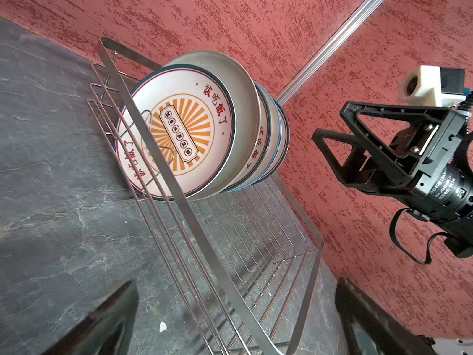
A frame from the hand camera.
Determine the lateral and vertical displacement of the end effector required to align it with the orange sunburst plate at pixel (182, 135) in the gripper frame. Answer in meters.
0.07 to the left, 0.01 up
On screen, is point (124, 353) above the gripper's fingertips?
no
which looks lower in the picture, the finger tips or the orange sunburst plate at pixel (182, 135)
the finger tips
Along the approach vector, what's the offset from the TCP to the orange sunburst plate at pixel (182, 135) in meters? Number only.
0.21
